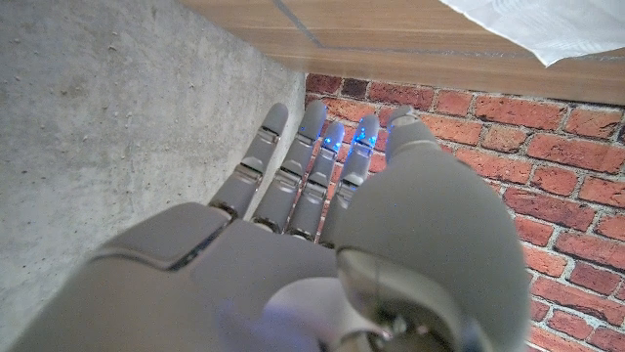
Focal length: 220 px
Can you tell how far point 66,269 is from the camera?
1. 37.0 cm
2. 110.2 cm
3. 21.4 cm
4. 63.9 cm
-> 1.
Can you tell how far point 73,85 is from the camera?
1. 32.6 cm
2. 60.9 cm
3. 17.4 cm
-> 1.
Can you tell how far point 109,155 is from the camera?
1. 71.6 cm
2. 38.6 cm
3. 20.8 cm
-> 2.
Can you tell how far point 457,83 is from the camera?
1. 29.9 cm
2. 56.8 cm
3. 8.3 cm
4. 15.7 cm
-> 2.
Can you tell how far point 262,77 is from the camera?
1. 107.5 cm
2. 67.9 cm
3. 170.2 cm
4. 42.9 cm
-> 2.
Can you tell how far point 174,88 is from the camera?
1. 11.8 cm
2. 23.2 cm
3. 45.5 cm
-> 3.
